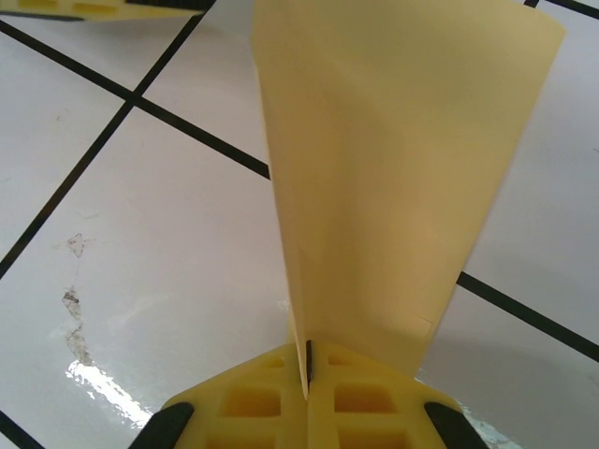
Which is at a greater distance from the camera, the surface at [357, 210] or the surface at [35, 98]? Answer in JSON.

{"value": "surface at [35, 98]"}

Which is at a greater distance from the camera, the surface at [129, 157] or the surface at [524, 305]? Answer in JSON.

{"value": "surface at [129, 157]"}

Tell me the distance from the camera to the surface at [203, 308]. [cm] Answer in JSON.

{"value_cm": 10.6}

What's the depth to the surface at [518, 210] in cm? Answer in JSON.

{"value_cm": 10.5}

How far does the surface at [547, 190] lie from the point of view of this shot in cm? Answer in JSON.

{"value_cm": 10.6}

The surface at [129, 157] from the surface at [35, 98], distance in cm? Answer in JSON.

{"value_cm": 4.5}

